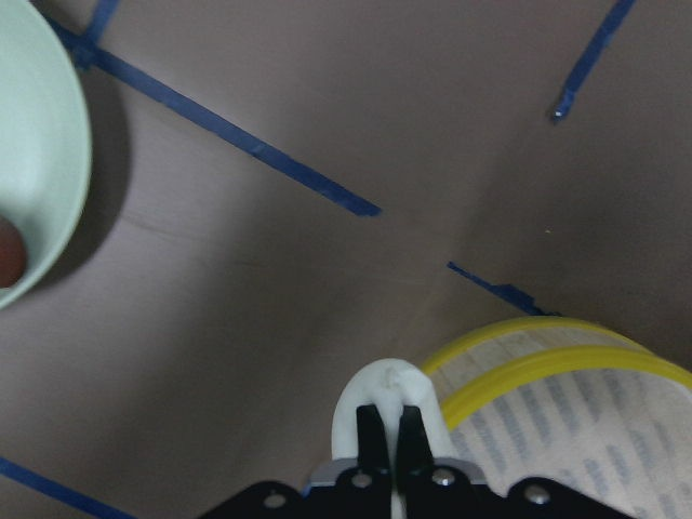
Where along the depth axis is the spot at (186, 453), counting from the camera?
12.1 inches

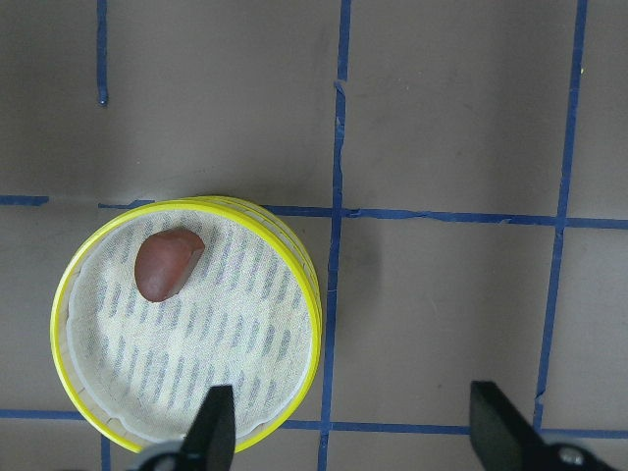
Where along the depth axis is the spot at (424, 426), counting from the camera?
20.0 inches

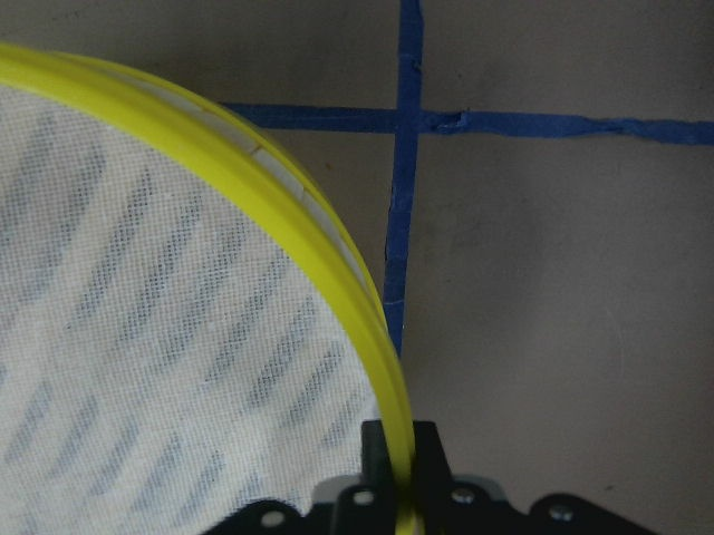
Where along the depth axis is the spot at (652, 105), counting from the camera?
8.7 inches

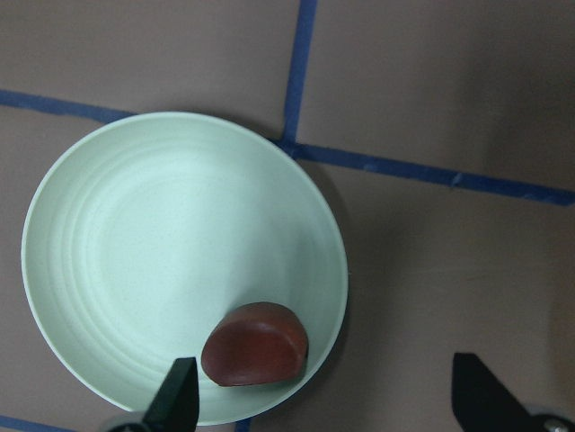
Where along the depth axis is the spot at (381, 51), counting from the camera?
9.8 inches

